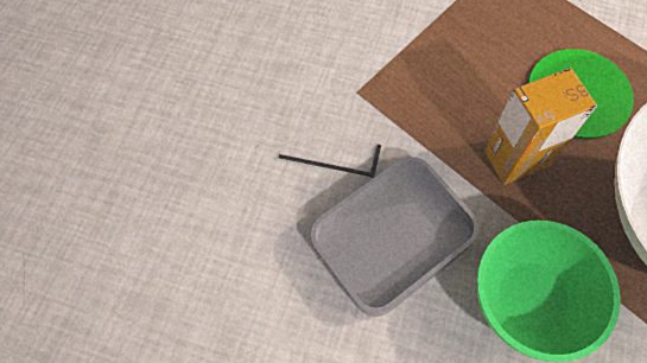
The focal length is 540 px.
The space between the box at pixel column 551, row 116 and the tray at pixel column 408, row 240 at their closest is 4.2 centimetres.
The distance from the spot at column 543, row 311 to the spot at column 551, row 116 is 14.4 centimetres.
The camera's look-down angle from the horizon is 67°.
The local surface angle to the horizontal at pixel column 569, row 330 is 48°.
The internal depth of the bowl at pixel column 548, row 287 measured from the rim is 3.5 centimetres.
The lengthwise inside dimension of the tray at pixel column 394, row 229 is 10.3 centimetres.
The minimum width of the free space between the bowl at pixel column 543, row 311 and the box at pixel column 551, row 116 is 4.3 centimetres.
